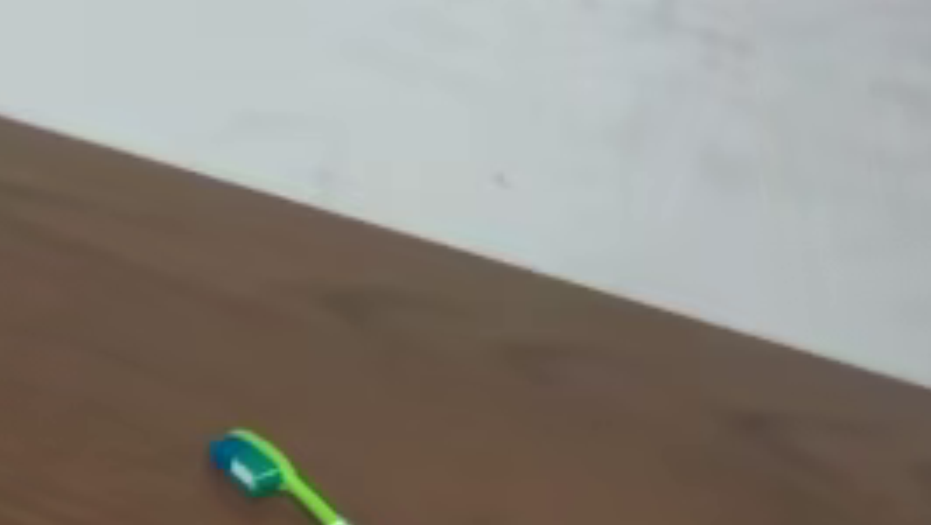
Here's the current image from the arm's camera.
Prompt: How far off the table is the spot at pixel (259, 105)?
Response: about 47 millimetres

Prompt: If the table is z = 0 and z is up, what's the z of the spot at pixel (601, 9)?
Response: about 140 millimetres

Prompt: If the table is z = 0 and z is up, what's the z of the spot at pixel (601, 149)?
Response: about 75 millimetres

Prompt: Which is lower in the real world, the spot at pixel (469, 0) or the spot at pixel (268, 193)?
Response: the spot at pixel (268, 193)

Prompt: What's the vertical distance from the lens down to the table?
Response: about 243 millimetres

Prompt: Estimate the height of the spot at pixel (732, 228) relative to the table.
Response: about 55 millimetres

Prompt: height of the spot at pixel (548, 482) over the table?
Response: about 0 millimetres

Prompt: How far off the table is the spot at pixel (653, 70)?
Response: about 119 millimetres

